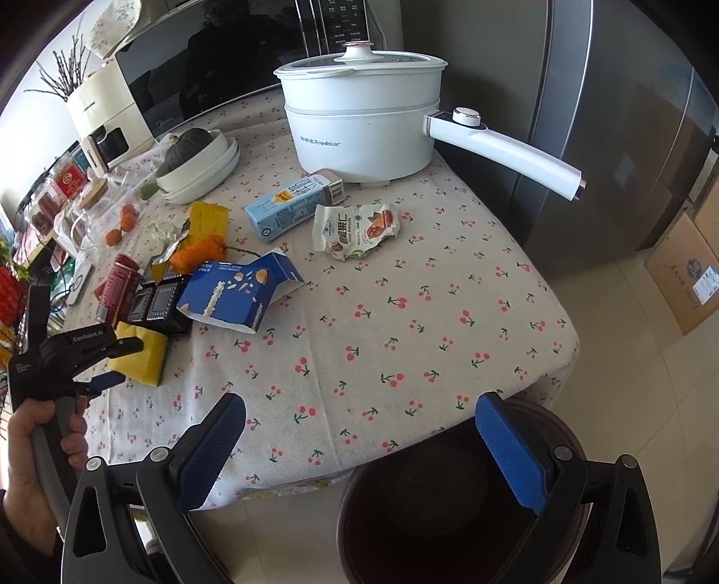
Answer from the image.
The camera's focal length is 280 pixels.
(1) Which way does the torn blue carton at (238, 292) travel if it's shoved outward, away from the photo's middle, right or left?
Solution: left
(2) Does a tool sliding straight from the dark squash to the snack wrapper at (355, 229) move toward the image's left edge?
Solution: no
(3) To tow the snack wrapper at (355, 229) farther from the sponge, which way should the robot drag it, left or right?
Solution: right
(4) First claim: the dark squash is nearer the camera than the sponge. Second claim: the sponge is nearer the camera than the dark squash. Which is true, the second claim or the first claim?
Solution: the second claim
(5) Would the camera flash's light be weaker by the time it reached the sponge than at the dark squash?
Solution: no
